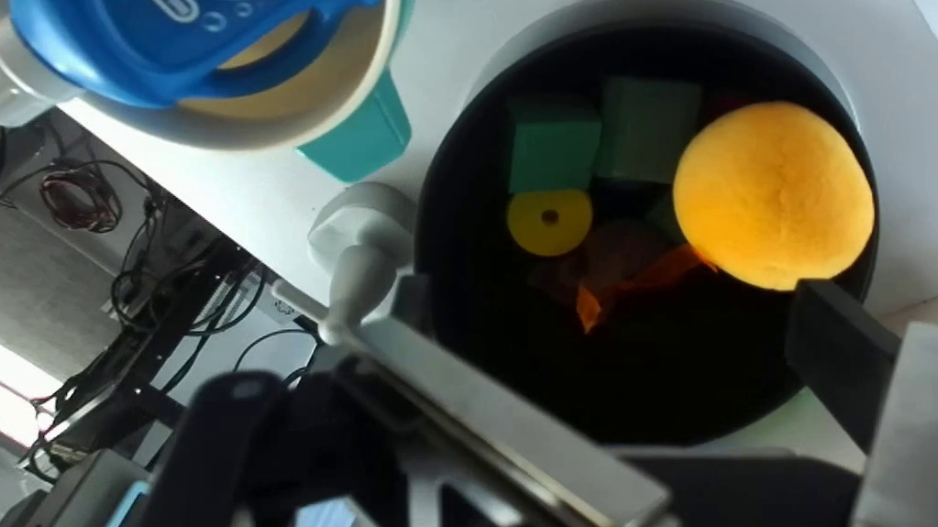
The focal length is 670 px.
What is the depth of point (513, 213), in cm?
27.9
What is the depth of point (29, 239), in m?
2.144
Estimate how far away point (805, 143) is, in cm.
21.7
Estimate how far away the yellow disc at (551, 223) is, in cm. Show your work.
Real size ≈ 3.5 cm
Endpoints: (507, 223), (590, 223)
Size in pixels = 590 - 507 = 83 px
Depth = focal length · real size / size in pixels = 670 · 3.5 / 83 = 28.3 cm
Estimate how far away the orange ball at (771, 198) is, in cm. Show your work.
Real size ≈ 5.9 cm
Endpoints: (689, 240), (855, 157)
Size in pixels = √((855 - 689)² + (240 - 157)²) = 186 px
Depth = focal length · real size / size in pixels = 670 · 5.9 / 186 = 21.3 cm
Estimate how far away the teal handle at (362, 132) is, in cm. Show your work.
Real size ≈ 1.7 cm
Endpoints: (348, 117), (388, 162)
Size in pixels = √((388 - 348)² + (162 - 117)²) = 60 px
Depth = focal length · real size / size in pixels = 670 · 1.7 / 60 = 19.0 cm
